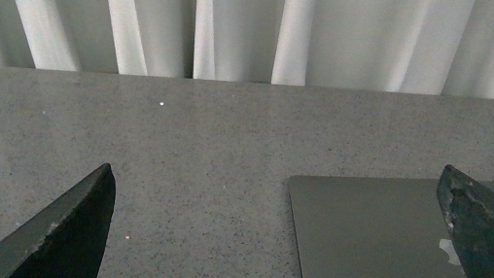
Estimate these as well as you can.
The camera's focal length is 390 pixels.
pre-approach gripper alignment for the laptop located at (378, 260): Right 12.3 centimetres, down 24.2 centimetres
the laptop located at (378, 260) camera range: 35.9 centimetres
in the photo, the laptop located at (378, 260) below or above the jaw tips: Below
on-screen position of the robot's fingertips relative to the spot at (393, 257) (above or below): Above
